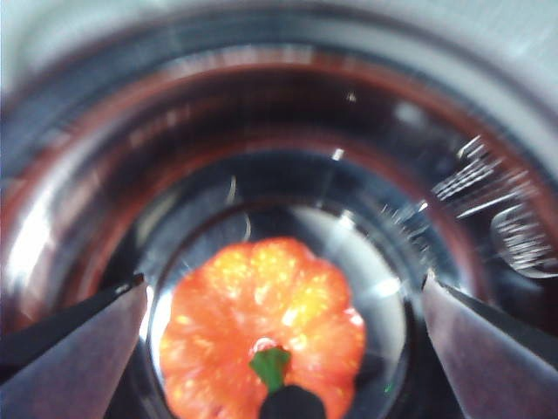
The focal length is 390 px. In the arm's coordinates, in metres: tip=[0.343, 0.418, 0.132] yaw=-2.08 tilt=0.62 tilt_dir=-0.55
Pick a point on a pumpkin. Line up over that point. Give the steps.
Pumpkin: pixel (262, 328)
Going straight down, the gripper lands at: (284, 285)
Offset right in the image ≈ -0.008 m
Offset up in the image ≈ -0.015 m
Image right, in the arm's axes = (cos(yaw), sin(yaw)) = (cos(-2.08), sin(-2.08)) = (-0.487, -0.873)
Image up, in the arm's axes = (-sin(yaw), cos(yaw)) = (0.873, -0.487)
Move = offset right × image right + offset up × image up = -0.008 × (-0.487, -0.873) + (-0.015) × (0.873, -0.487) = (-0.009, 0.014) m
New position = tip + move = (0.343, 0.418) + (-0.009, 0.014) = (0.334, 0.432) m
Distance to move = √((-0.009)² + 0.014²) = 0.017 m
Lined up to begin with (within 0.02 m)? 0.017 < 0.02, so yes
